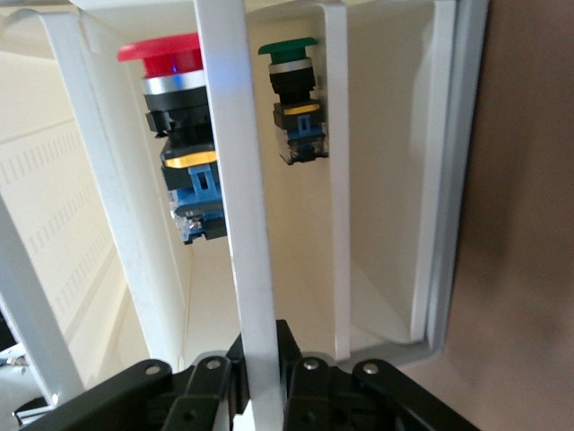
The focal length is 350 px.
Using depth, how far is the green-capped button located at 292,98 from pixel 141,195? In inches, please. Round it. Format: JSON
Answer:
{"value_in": 5}
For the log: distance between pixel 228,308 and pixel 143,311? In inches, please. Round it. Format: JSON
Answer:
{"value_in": 5}
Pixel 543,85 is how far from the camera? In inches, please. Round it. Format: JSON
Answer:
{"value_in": 7}
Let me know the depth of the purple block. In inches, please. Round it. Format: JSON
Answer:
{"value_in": null}
